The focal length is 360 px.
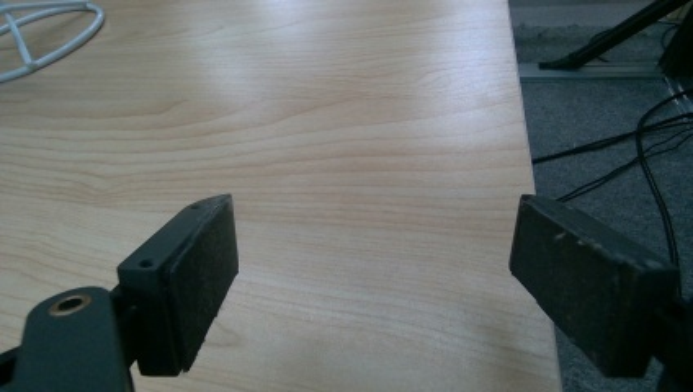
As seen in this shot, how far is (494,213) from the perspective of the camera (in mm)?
140

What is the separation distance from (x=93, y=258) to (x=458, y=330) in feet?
0.513

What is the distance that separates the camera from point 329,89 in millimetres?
209

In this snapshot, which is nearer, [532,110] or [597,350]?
[597,350]

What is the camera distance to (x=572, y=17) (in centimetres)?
133.6

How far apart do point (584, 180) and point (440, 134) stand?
3.371 ft

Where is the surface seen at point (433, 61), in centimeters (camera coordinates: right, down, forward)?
(5.2, -8.0, 21.0)

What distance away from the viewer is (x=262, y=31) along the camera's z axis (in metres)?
0.269

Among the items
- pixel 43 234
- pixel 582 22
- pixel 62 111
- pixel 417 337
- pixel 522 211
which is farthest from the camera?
pixel 582 22

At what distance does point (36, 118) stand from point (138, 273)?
0.260m

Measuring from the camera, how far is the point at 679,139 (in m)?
1.012

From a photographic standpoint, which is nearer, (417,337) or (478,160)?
(417,337)

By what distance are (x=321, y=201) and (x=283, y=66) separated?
0.392 feet

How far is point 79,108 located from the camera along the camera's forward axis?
24.1cm

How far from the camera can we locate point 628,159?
1002 millimetres

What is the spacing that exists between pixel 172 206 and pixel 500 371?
0.153 m

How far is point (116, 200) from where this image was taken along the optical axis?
179 millimetres

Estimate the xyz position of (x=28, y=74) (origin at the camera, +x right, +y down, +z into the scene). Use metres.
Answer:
(-0.258, -0.099, 0.288)

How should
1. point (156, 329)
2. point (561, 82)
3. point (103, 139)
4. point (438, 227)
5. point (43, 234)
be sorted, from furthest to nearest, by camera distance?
point (561, 82)
point (103, 139)
point (43, 234)
point (438, 227)
point (156, 329)

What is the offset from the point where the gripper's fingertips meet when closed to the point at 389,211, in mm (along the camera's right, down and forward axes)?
(10, 0, 37)

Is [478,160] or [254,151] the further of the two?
[254,151]

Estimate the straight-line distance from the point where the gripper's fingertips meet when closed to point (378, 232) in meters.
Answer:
0.033

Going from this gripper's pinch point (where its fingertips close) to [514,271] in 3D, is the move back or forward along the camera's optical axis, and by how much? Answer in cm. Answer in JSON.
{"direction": "back", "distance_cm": 1.9}

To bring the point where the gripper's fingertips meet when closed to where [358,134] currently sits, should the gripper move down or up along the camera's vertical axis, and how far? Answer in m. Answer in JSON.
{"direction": "up", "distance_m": 0.037}

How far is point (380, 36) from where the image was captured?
237mm

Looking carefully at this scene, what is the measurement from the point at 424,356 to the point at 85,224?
0.167 m

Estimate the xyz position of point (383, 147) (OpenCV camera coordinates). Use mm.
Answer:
(18, -23, 172)
